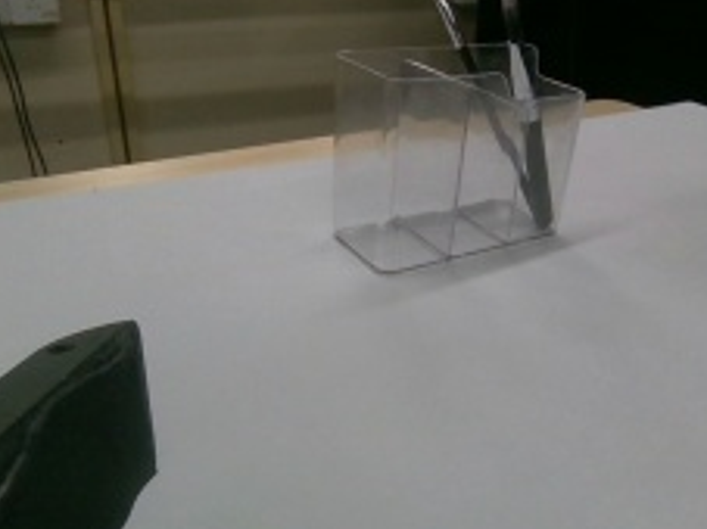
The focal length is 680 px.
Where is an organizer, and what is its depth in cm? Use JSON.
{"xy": [450, 150], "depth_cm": 33.2}
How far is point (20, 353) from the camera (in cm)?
27.6
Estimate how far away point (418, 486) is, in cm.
22.9
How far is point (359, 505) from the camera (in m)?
0.220
